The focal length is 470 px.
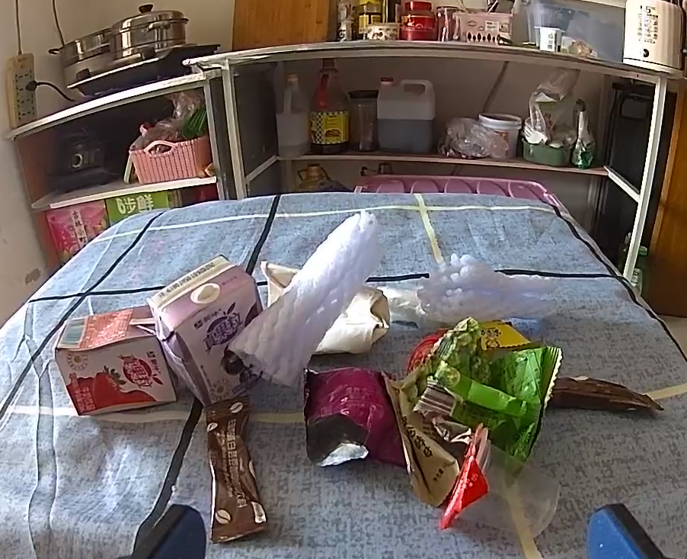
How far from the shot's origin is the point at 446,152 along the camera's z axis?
4.235 ft

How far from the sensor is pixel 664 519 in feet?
0.513

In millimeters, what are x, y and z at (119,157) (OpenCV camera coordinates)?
(-654, -381, 1241)

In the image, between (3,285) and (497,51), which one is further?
(3,285)

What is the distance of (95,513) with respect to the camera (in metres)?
0.184

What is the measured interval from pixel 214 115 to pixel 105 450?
95.3cm

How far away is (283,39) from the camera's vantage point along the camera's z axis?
1.283 metres

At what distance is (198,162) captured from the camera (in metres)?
1.097

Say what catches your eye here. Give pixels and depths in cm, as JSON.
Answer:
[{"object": "maroon wrapper", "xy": [352, 412], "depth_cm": 20.2}]

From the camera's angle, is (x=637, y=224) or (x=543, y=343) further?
(x=637, y=224)

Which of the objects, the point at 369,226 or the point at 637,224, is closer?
the point at 369,226

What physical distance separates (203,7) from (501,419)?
1.595 m

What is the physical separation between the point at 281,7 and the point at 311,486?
1.419 meters

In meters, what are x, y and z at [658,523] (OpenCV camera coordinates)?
(0.143, 0.105, 0.155)

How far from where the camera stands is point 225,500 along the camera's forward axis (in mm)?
190

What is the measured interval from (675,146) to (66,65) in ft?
5.948

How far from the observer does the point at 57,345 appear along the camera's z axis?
0.237 m

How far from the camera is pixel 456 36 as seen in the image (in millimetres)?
1171
